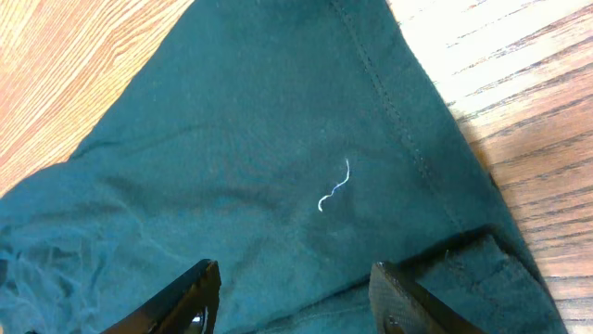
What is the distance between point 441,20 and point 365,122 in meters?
0.05

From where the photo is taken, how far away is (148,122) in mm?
221

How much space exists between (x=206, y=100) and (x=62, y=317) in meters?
0.32

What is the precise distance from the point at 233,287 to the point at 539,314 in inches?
6.46

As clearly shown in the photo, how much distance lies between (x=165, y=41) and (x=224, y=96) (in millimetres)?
63

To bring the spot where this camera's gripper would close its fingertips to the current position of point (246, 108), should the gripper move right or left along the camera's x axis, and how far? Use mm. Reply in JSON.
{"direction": "left", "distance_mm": 28}

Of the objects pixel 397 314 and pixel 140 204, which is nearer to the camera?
pixel 397 314

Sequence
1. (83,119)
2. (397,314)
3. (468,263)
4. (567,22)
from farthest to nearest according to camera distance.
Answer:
(83,119) > (468,263) > (567,22) > (397,314)

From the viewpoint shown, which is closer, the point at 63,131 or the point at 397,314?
the point at 397,314

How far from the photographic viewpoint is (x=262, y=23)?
166mm

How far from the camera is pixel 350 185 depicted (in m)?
0.15

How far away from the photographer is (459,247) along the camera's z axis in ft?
0.44

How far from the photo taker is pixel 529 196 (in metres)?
0.12

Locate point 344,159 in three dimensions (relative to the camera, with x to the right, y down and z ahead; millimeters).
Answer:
(26, -3, 154)

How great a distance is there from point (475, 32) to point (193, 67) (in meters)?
0.16

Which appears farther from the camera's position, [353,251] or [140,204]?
[140,204]

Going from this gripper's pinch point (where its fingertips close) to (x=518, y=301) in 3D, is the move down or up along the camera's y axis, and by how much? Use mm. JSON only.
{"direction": "down", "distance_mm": 22}

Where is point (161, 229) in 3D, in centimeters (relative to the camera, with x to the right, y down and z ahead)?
(-10.1, 4.9, 23.0)

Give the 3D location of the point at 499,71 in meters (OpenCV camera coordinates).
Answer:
(0.082, -0.037, 0.119)

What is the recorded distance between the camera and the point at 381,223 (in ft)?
0.49

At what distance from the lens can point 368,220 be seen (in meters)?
0.15

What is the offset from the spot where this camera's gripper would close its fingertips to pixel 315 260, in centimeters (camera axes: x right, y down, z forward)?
(1.2, 1.8, 7.5)

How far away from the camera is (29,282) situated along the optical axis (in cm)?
35.9

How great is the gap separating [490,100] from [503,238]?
58 millimetres

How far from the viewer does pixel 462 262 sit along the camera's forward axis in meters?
0.13

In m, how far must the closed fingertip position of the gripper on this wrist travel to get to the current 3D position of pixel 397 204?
0.07

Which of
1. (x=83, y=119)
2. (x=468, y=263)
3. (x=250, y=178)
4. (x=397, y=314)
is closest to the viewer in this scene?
(x=397, y=314)
